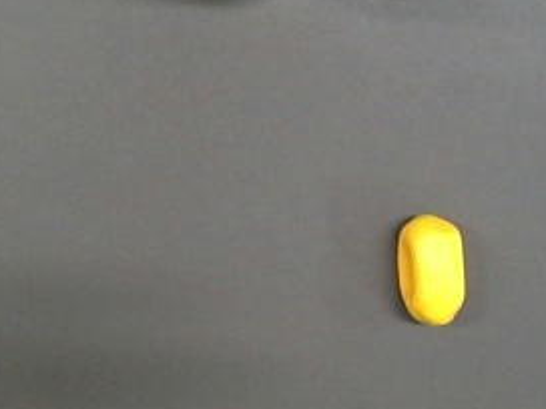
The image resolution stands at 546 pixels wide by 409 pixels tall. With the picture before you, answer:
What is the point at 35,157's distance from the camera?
582mm

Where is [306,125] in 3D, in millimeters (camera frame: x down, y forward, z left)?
(-59, 580, -24)

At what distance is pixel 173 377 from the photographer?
0.612 metres

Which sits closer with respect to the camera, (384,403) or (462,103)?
(462,103)

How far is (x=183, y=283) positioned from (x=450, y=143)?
0.753ft

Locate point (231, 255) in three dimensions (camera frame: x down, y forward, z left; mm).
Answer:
(39, 596, 32)

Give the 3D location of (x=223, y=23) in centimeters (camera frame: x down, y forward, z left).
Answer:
(-13.4, 56.7, 3.6)

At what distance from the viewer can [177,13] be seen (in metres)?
0.565

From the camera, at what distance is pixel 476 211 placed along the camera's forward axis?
0.592 m

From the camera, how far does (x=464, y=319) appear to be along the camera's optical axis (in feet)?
1.989

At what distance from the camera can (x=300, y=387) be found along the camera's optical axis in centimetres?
61.4

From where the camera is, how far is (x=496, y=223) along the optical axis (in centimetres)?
59.4

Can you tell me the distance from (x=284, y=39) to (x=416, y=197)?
155mm

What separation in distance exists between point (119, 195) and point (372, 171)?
7.58 inches

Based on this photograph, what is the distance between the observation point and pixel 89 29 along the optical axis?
0.567 m

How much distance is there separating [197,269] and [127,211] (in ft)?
0.230

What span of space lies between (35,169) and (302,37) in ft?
0.736

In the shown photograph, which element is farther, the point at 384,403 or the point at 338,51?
the point at 384,403

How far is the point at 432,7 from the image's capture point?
0.566 meters

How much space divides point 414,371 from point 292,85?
24.4cm
